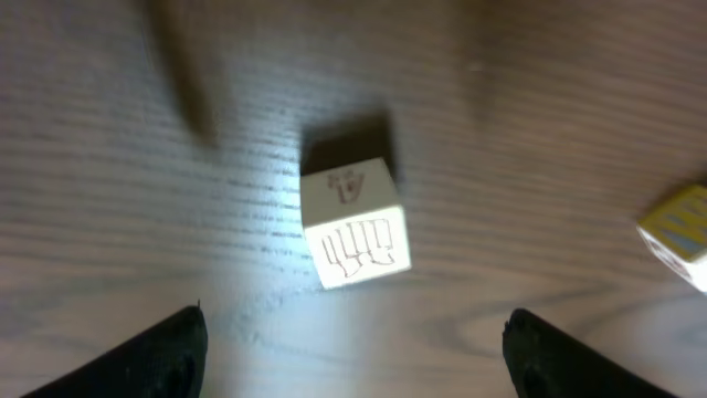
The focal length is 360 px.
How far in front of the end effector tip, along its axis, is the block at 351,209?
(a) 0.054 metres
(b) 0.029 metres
(b)
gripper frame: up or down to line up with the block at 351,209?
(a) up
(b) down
(a)
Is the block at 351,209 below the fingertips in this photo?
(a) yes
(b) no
(b)
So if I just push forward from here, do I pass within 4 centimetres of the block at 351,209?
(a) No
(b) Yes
(b)
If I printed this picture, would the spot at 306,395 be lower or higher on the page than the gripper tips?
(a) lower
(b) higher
(a)
